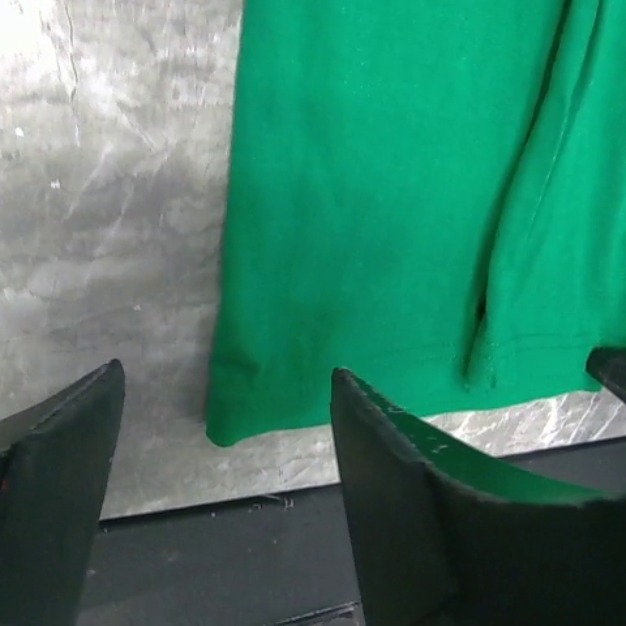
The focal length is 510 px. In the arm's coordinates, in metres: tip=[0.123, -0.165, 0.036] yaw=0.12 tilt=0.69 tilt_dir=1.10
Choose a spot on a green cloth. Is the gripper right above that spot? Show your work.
Green cloth: pixel (446, 221)
Where the gripper would land: (193, 342)
Error right in the image ~ 0.101 m
Error up in the image ~ 0.038 m
Image right, in the arm's axes = (cos(yaw), sin(yaw)) = (cos(0.12), sin(0.12)) = (0.993, 0.120)
Image up, in the arm's axes = (-sin(yaw), cos(yaw)) = (-0.120, 0.993)
Move = error right * image right + error up * image up = 0.101 * (0.993, 0.120) + 0.038 * (-0.120, 0.993) = (0.096, 0.050) m
New position = tip + move = (0.123, -0.165) + (0.096, 0.050) = (0.219, -0.115) m
Distance to move = sqrt(0.096**2 + 0.050**2) = 0.108 m
Lined up (within 0.02 m)? 0.108 >= 0.02, so no
